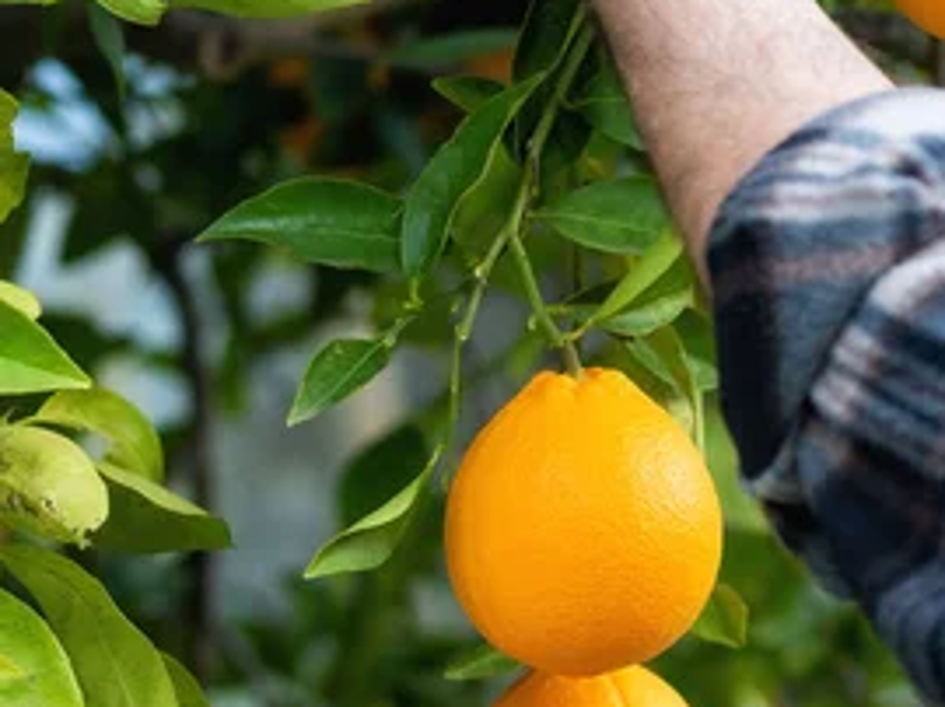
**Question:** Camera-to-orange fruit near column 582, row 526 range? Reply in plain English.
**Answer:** The orange fruit near column 582, row 526 is at a depth of 112.9 cm.

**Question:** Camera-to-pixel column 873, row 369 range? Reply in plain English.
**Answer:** Pixel column 873, row 369 is at a depth of 97.1 cm.

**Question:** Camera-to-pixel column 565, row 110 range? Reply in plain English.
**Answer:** Pixel column 565, row 110 is at a depth of 123.0 cm.

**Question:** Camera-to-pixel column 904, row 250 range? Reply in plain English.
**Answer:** Pixel column 904, row 250 is at a depth of 98.5 cm.

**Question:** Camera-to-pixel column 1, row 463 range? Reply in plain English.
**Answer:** Pixel column 1, row 463 is at a depth of 115.9 cm.

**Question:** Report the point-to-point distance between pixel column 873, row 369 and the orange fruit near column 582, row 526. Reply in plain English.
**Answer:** The real-world distance between pixel column 873, row 369 and the orange fruit near column 582, row 526 is approximately 18.3 cm.

